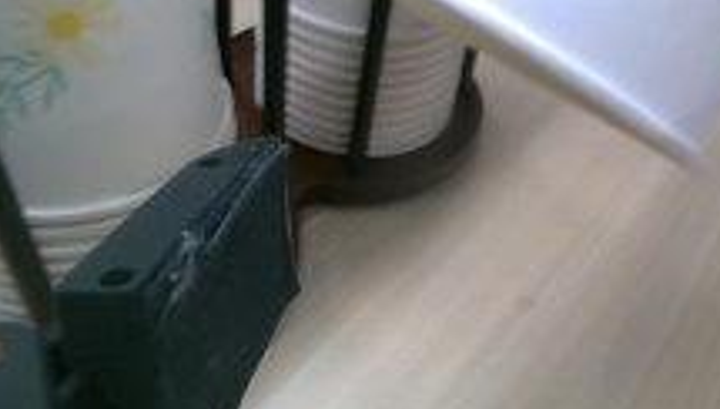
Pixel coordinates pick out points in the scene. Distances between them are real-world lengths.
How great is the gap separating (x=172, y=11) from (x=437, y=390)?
0.12 metres

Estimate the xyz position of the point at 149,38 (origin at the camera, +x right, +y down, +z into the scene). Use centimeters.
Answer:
(-4.2, -3.4, 15.3)

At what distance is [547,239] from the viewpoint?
0.25 meters

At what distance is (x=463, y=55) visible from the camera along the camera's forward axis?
259mm

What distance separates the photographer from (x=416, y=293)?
0.23 metres

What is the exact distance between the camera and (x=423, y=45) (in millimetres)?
227

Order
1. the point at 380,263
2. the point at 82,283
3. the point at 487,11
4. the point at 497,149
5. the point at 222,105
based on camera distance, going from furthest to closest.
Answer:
1. the point at 497,149
2. the point at 380,263
3. the point at 222,105
4. the point at 487,11
5. the point at 82,283

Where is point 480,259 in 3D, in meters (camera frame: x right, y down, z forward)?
(0.041, 0.018, 0.244)

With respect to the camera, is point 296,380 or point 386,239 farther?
point 386,239

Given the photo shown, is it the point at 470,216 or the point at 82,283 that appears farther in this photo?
the point at 470,216

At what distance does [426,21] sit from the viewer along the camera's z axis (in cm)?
22.1

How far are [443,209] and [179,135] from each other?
0.369ft

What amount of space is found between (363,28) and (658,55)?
0.13 meters

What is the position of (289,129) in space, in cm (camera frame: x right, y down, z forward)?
(-2.3, -2.6, 25.8)

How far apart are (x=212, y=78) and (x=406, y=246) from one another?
0.305 feet

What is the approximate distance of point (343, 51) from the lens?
0.740ft

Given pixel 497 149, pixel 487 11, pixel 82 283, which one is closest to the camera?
pixel 82 283

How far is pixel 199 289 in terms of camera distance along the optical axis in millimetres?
75

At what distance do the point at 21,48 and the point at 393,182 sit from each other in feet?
0.44

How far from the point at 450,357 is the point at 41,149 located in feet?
0.40

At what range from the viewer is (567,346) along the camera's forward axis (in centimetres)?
22.2

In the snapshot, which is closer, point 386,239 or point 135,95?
point 135,95

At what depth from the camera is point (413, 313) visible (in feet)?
0.74
